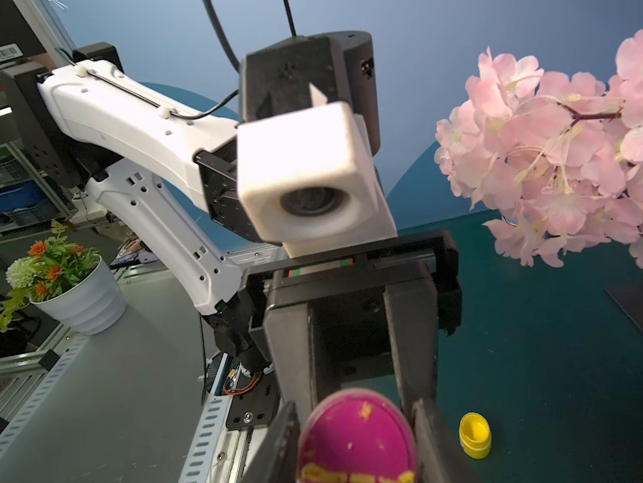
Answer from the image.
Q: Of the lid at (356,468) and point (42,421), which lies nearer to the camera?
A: the lid at (356,468)
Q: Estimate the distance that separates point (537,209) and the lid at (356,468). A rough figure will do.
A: 18cm
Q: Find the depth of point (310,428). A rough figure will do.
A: 8cm
